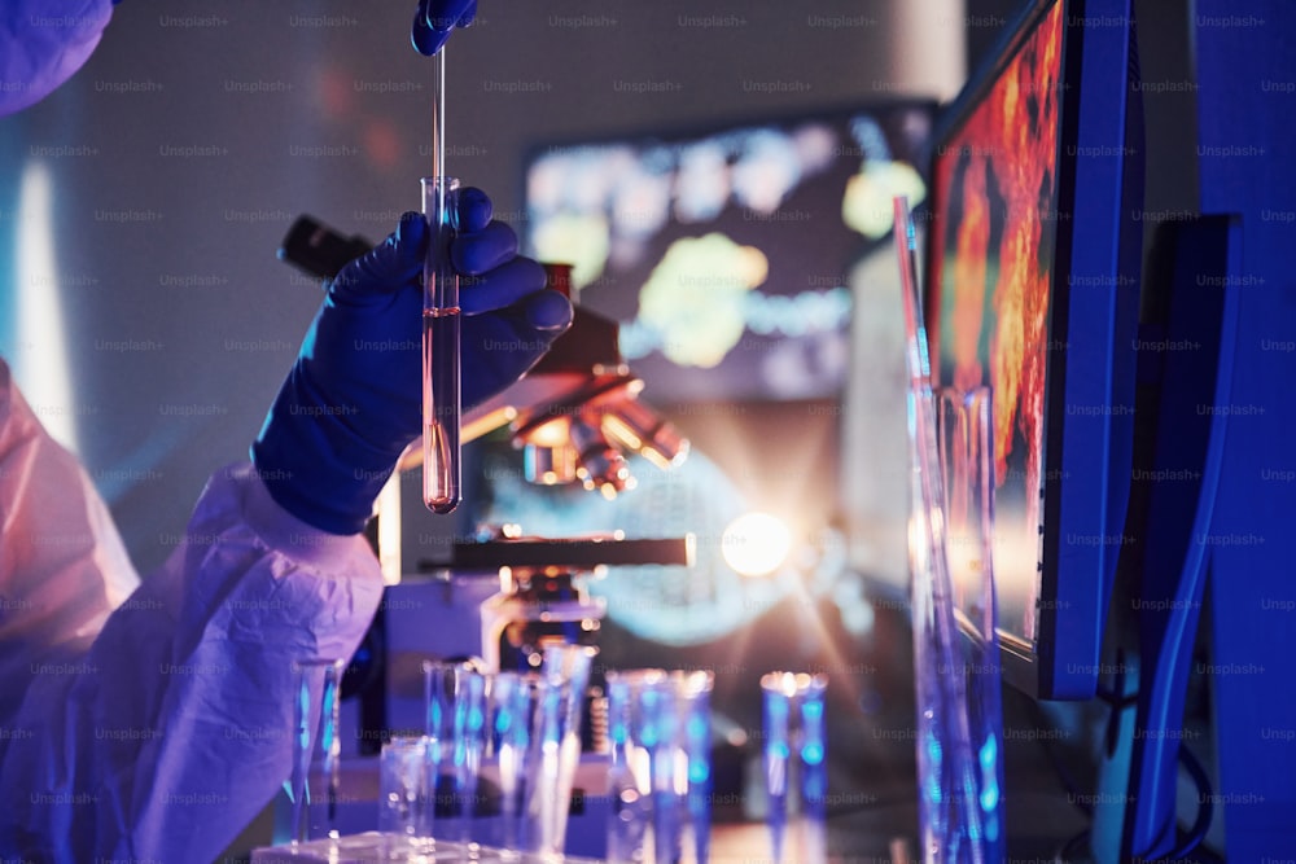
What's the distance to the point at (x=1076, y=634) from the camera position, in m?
0.635 meters
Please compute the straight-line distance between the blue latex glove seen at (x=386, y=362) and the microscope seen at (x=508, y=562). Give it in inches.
7.3 inches
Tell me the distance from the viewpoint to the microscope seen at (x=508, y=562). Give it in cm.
93.9 centimeters
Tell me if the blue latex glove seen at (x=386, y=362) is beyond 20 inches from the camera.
yes
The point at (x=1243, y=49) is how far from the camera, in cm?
75.8 centimeters
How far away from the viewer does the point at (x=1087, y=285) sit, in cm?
63.5 centimeters
